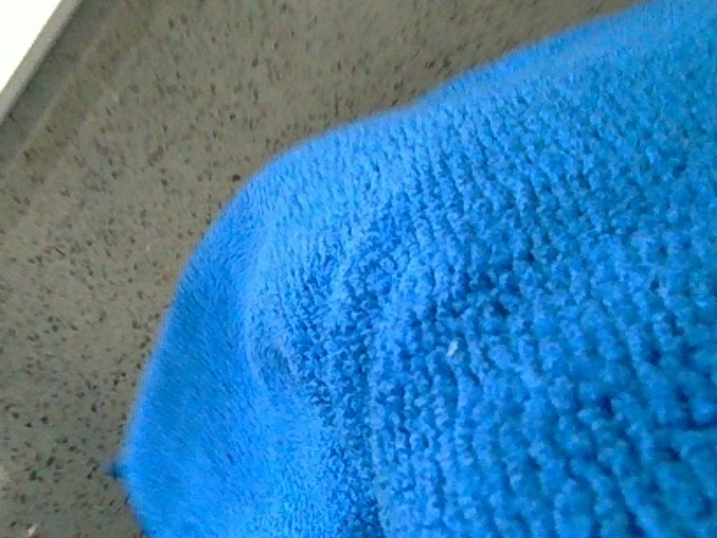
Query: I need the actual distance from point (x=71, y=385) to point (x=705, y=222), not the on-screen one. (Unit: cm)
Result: 23.8 cm
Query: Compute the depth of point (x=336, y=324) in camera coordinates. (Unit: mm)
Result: 75 mm
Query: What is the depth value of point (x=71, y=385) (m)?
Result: 0.253 m
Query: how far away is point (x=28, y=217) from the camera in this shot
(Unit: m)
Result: 0.263 m
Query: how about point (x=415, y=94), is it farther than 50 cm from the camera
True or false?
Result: false
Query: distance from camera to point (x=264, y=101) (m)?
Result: 0.261 m
